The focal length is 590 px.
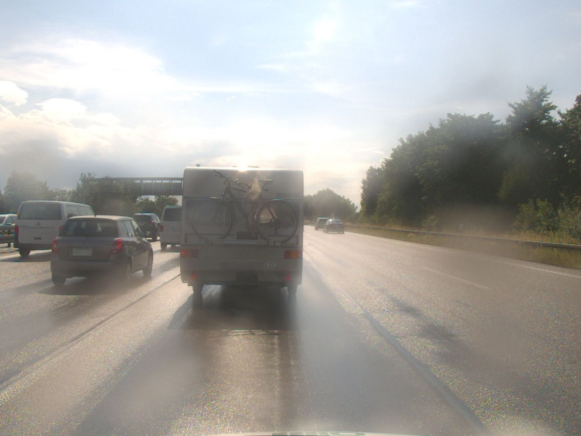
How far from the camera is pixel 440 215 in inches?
1867

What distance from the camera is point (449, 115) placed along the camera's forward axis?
43.2 m

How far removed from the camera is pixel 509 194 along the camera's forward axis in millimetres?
34904

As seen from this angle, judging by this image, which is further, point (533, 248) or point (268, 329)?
point (533, 248)

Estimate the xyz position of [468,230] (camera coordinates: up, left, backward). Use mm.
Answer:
(-672, -10281, -33916)

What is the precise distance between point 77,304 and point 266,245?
3.39 m

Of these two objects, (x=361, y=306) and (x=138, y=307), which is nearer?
(x=138, y=307)

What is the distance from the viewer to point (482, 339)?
759cm

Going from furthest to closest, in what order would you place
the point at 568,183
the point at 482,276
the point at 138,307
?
the point at 568,183
the point at 482,276
the point at 138,307

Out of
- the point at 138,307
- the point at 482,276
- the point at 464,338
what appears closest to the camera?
the point at 464,338

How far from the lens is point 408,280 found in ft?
48.7

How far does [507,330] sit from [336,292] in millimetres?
4484

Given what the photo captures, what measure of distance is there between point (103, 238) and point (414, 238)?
111 feet

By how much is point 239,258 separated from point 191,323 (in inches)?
67.5

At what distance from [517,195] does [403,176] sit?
25.2 m

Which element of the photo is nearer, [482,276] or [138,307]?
[138,307]

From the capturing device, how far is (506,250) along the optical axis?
1028 inches

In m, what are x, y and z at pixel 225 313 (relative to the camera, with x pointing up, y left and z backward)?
(-1.52, 1.08, -9.77)

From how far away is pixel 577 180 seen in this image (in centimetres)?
3704

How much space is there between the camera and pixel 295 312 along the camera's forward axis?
32.7 feet

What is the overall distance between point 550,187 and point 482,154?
16.9 feet

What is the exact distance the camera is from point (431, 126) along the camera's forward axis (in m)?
47.1

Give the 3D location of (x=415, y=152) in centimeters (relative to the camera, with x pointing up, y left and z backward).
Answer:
(529, -1060, -4969)
